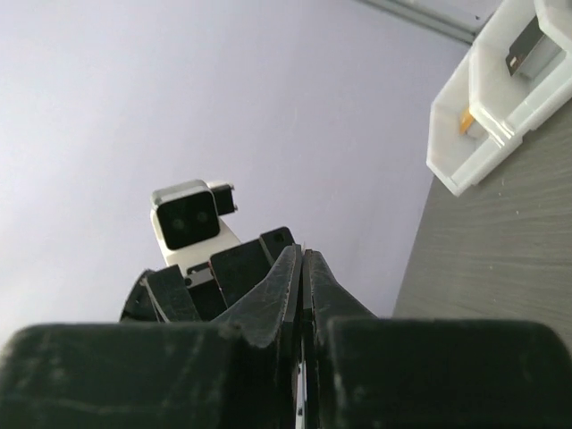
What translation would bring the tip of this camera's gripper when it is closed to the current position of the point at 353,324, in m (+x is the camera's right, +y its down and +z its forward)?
(0.000, -0.008, -0.116)

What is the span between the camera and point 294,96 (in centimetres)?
79.0

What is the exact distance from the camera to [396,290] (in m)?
0.78

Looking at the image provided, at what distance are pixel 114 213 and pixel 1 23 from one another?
1.383ft

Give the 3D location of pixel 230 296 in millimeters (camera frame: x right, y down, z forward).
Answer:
(-36, 54, 256)

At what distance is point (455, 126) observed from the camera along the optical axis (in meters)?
0.60

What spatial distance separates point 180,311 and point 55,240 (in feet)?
2.09

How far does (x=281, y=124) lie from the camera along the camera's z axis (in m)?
0.79

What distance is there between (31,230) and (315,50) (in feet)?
2.15

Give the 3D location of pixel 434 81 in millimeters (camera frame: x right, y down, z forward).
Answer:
(319, -284, 807)

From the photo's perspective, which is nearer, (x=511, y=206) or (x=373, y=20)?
(x=511, y=206)

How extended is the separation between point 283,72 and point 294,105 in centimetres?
7.1

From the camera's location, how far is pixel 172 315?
237mm

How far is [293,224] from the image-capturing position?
778mm

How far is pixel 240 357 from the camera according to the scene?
3.8 cm

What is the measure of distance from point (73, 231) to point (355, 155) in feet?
1.87

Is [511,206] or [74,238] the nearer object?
[511,206]

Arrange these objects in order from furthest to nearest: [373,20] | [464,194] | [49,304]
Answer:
[373,20], [49,304], [464,194]

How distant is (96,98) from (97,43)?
110 mm

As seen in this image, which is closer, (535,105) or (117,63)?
(535,105)

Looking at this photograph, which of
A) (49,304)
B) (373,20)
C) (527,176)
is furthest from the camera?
(373,20)

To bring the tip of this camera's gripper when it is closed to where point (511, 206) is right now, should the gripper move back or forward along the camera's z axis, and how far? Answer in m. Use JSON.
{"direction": "forward", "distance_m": 0.307}

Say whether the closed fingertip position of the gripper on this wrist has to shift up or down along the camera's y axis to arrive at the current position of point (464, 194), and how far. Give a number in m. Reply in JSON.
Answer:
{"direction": "up", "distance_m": 0.049}

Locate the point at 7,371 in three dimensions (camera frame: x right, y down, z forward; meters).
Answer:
(-0.023, 0.013, 0.032)

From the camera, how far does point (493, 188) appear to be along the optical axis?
1.672ft

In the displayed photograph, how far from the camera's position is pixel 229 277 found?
26.2 centimetres

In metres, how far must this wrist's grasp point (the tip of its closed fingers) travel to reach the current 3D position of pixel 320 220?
0.64
